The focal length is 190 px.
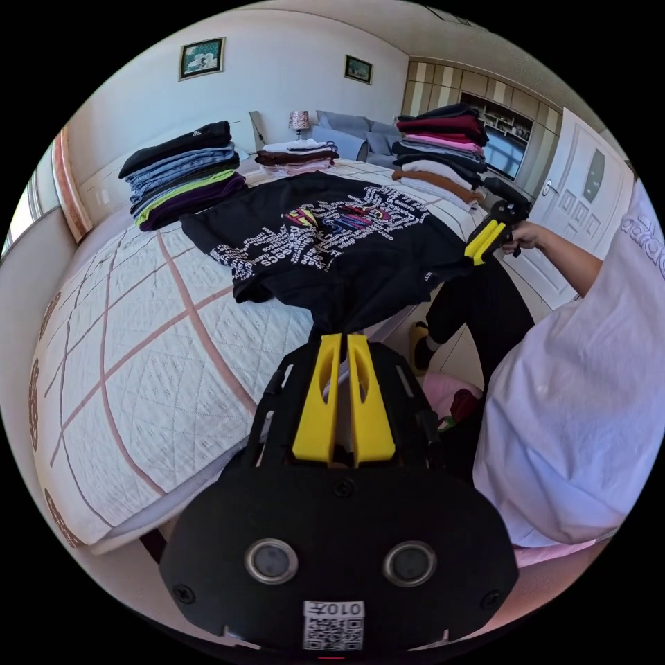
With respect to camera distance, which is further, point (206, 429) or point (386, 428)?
point (206, 429)

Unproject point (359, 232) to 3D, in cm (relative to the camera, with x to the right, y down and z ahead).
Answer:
(5.2, -24.2, 40.0)

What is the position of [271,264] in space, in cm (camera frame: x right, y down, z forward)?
(-11.6, -13.3, 32.4)

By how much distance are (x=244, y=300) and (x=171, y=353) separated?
13.6cm

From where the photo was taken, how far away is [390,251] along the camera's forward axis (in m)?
0.371

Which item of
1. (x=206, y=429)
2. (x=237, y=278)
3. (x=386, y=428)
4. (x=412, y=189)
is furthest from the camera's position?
(x=412, y=189)

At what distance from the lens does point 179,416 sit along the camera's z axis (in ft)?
0.635

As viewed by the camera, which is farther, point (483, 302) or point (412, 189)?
point (412, 189)

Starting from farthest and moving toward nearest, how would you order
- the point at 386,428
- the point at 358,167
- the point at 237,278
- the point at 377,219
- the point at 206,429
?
1. the point at 358,167
2. the point at 377,219
3. the point at 237,278
4. the point at 206,429
5. the point at 386,428

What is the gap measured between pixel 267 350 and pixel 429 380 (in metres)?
0.538

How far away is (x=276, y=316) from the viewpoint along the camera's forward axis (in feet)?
0.908

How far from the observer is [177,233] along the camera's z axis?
1.358 ft

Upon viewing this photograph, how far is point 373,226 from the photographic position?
1.390 ft

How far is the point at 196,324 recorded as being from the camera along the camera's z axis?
0.811 ft

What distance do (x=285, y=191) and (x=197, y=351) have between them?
0.507 meters

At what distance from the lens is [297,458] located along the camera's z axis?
0.061 meters

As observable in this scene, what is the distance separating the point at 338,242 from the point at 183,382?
37.3 centimetres

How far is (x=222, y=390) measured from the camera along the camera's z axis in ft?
0.739

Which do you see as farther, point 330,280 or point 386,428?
point 330,280

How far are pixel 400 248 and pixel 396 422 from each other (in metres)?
0.420

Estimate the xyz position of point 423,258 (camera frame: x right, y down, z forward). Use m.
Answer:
(0.211, -0.195, 0.417)

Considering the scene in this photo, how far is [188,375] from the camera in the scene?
0.704 feet

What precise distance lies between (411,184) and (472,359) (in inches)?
41.71
